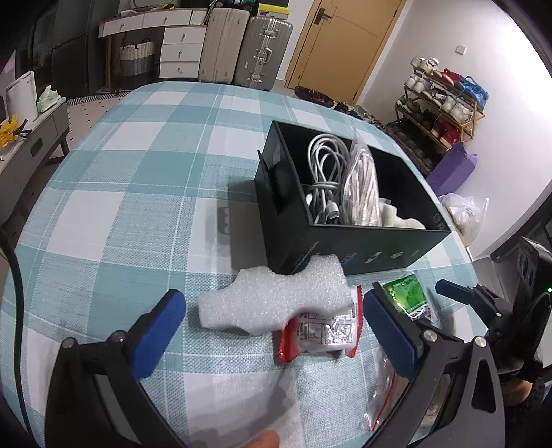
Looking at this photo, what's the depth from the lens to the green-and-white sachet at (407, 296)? Estimated at 182 mm.
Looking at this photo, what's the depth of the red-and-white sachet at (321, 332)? Estimated at 127 mm.
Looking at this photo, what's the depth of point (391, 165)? Estimated at 247 mm.
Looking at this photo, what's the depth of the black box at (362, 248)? Estimated at 145 mm.
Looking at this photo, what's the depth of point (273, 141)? Estimated at 170 mm.
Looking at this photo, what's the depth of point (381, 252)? Estimated at 161 mm.
